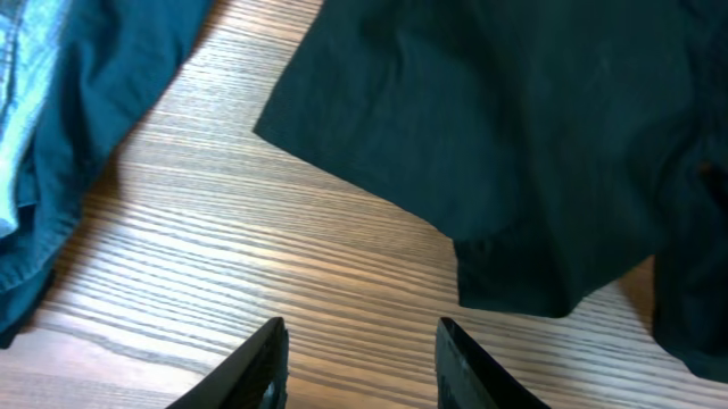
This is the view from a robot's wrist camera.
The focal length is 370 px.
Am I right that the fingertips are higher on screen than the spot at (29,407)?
Yes.
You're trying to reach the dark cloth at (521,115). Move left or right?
Right, no doubt.
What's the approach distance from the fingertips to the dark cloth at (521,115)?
I'd say 17.0 centimeters.
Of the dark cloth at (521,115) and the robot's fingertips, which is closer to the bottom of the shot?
The robot's fingertips are nearer the bottom of the shot than the dark cloth at (521,115).
